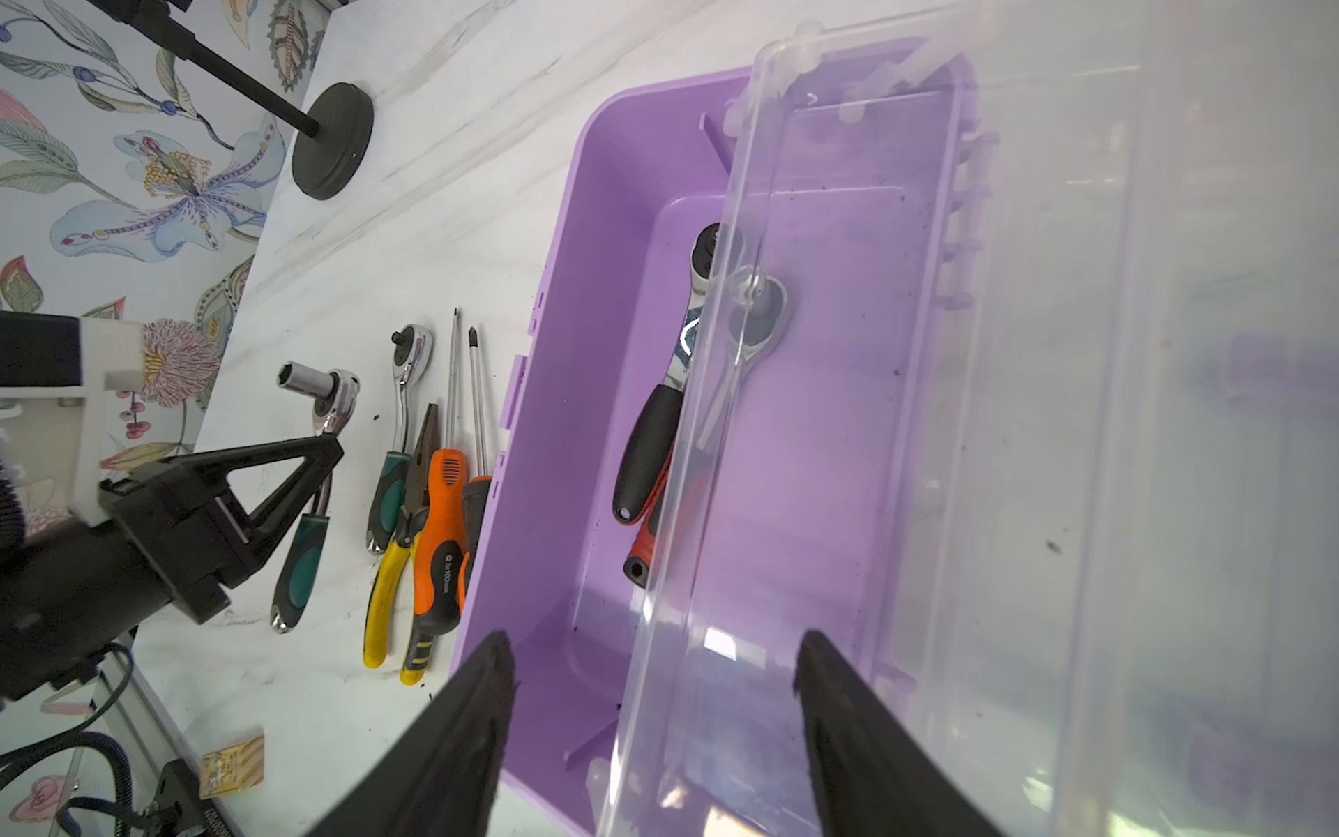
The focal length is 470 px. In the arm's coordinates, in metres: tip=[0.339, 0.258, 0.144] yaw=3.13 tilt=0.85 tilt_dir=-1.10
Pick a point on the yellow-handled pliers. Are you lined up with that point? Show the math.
Yellow-handled pliers: pixel (411, 521)
Where the gripper would land, going straight down: (784, 589)
Offset right in the image ≈ -0.239 m
Offset up in the image ≈ 0.029 m
Image right, in the arm's axes = (cos(yaw), sin(yaw)) = (cos(3.13), sin(3.13)) = (-1.000, 0.012)
Image up, in the arm's axes = (-sin(yaw), cos(yaw)) = (-0.012, -1.000)
Move = offset right × image right + offset up × image up = -0.239 × (-1.000, 0.012) + 0.029 × (-0.012, -1.000) = (0.239, -0.032) m
Target = tip + move = (0.339, 0.258) + (0.239, -0.032) = (0.578, 0.226) m
Length of the move = √(0.239² + (-0.032)²) = 0.241 m
Lined up (within 0.02 m)? 0.241 ≥ 0.02, so no
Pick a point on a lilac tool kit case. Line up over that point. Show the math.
Lilac tool kit case: pixel (997, 498)
Where the gripper would land, going straight down: (784, 589)
Offset right in the image ≈ 0.083 m
Offset up in the image ≈ 0.034 m
Image right, in the arm's axes = (cos(yaw), sin(yaw)) = (cos(3.13), sin(3.13)) = (-1.000, 0.012)
Image up, in the arm's axes = (-sin(yaw), cos(yaw)) = (-0.012, -1.000)
Move = offset right × image right + offset up × image up = 0.083 × (-1.000, 0.012) + 0.034 × (-0.012, -1.000) = (-0.083, -0.033) m
Target = tip + move = (0.339, 0.258) + (-0.083, -0.033) = (0.256, 0.225) m
Length of the move = √((-0.083)² + (-0.033)²) = 0.089 m
Lined up before the move (within 0.02 m)? 0.089 ≥ 0.02, so no
